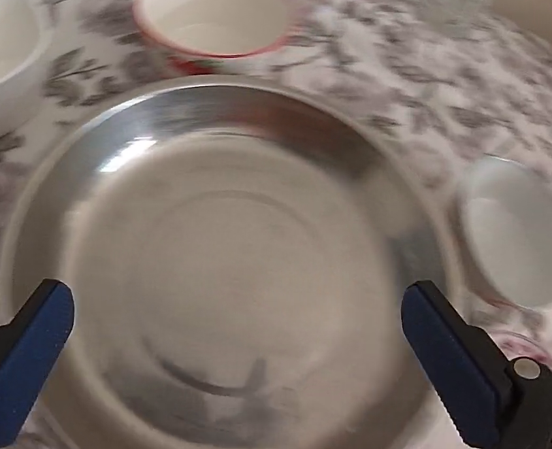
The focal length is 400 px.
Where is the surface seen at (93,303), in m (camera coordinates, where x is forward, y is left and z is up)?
(0.187, 0.091, -0.042)

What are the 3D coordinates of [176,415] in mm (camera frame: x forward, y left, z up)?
(176, 45, -94)

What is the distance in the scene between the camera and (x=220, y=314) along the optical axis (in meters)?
0.204

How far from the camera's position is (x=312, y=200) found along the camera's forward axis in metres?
0.243

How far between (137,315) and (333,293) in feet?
0.352

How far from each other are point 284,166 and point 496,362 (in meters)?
0.188

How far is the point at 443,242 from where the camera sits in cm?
21.7

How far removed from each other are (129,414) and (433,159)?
28.9 centimetres

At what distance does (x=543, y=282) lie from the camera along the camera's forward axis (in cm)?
24.8

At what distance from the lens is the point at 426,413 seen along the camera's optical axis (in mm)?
173

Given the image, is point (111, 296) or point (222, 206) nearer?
point (111, 296)

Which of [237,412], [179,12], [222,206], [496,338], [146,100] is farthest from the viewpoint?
[179,12]

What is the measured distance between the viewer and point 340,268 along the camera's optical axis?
232 millimetres

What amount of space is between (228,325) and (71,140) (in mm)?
126

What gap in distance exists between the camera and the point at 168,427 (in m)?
0.171

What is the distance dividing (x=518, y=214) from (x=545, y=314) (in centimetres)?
9.5

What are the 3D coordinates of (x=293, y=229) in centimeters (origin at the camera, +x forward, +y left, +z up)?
(23.4, -1.0, -0.3)

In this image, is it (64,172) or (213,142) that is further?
(213,142)

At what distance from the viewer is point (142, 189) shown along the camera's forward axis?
218mm

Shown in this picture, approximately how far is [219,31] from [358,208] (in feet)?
0.634

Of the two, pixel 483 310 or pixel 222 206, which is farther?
pixel 483 310

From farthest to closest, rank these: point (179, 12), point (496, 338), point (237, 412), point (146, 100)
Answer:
point (179, 12)
point (496, 338)
point (146, 100)
point (237, 412)

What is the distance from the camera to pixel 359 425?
7.34 inches
